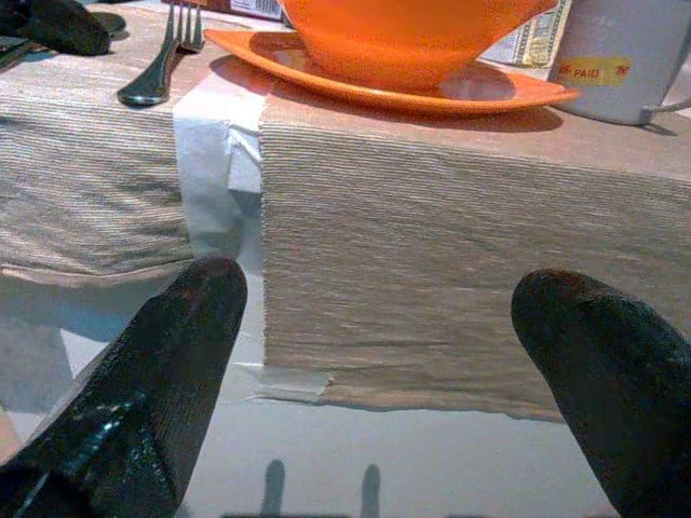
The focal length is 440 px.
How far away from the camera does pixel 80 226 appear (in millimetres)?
196

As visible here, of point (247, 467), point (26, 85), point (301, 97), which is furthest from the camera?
point (247, 467)

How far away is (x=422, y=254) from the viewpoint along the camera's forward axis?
0.226m

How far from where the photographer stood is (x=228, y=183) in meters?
0.199

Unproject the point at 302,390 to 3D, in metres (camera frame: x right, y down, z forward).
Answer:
(-0.033, 0.096, 0.312)

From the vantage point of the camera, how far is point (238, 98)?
0.667 ft

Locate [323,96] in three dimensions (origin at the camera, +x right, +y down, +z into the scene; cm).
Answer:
(-1.3, -8.4, 22.8)

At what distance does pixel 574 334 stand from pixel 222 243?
0.183 m

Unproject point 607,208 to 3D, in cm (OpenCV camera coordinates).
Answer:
(12.6, -2.3, 21.2)

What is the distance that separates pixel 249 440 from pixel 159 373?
0.333 m

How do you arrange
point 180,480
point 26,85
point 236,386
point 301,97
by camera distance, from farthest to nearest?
point 236,386
point 301,97
point 26,85
point 180,480

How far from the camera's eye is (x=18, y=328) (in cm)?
26.7

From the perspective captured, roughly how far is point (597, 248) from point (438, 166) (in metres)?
0.100

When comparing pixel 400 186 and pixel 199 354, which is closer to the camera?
pixel 199 354

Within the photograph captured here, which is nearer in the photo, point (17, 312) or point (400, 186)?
point (400, 186)

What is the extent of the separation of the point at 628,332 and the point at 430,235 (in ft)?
0.495

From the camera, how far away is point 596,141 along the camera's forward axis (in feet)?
0.768

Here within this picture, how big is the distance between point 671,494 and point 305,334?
0.726 feet

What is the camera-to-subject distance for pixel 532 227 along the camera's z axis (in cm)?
21.7

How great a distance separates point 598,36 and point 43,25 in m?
0.322

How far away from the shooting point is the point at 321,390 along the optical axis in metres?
0.311

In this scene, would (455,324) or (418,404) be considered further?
(418,404)

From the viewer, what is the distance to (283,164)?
0.638 feet
